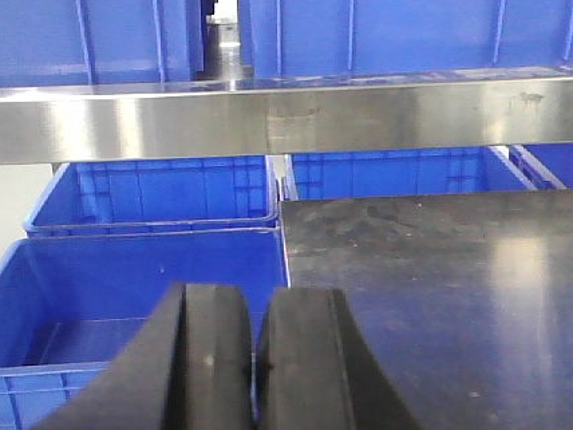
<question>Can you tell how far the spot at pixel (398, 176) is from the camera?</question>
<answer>132.7 centimeters.</answer>
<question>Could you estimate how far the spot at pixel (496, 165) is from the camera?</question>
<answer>116.5 centimeters.</answer>
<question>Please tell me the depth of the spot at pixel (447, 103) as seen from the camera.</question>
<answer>57.2 centimeters.</answer>
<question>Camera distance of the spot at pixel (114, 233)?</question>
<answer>107.7 centimeters.</answer>
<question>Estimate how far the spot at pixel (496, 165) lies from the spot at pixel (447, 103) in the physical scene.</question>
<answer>63.3 centimeters.</answer>
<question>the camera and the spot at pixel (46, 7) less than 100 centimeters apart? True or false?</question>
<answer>True.</answer>
